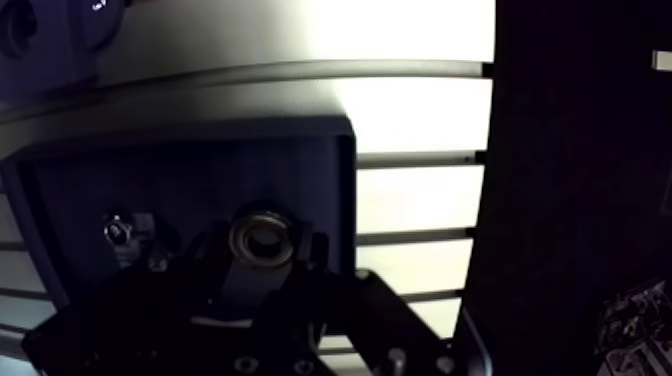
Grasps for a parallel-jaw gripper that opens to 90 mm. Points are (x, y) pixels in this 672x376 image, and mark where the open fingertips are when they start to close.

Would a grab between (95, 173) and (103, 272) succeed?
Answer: No

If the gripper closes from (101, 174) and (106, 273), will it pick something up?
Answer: No

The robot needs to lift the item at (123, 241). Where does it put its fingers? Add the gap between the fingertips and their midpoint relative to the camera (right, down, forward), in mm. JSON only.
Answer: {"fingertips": [[96, 228], [153, 236]], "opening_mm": 41, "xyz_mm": [-127, 21, 210]}

